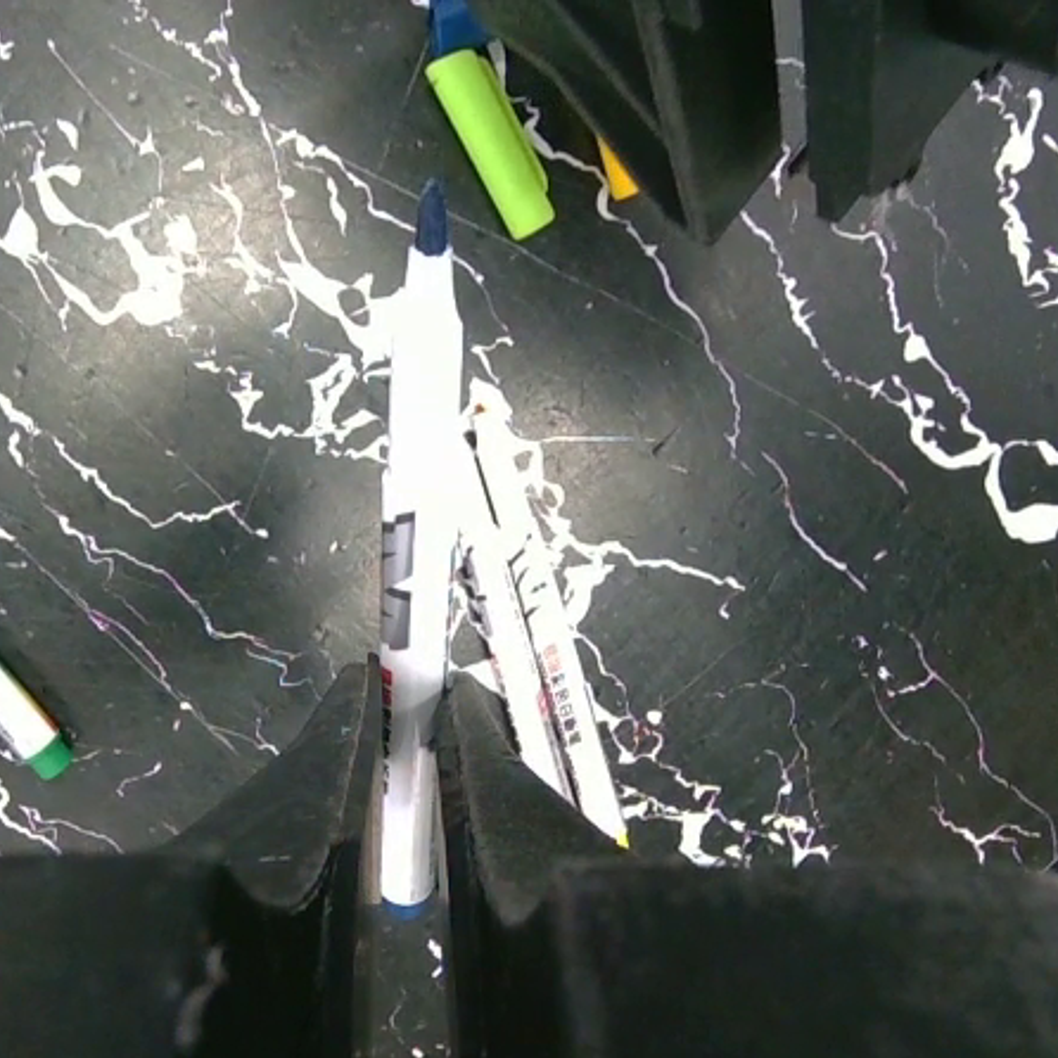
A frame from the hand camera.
Input: In a camera frame with z pointing forward, is the z-offset from the lime green cap at pixel <487, 138> to the white pen at pixel <421, 451> negative or positive?
Output: negative
Input: If I tell someone to run a cable straight from the camera to one object, which needs more cable, the lime green cap at pixel <487, 138> or the white pen at pixel <421, 451>?
Output: the lime green cap
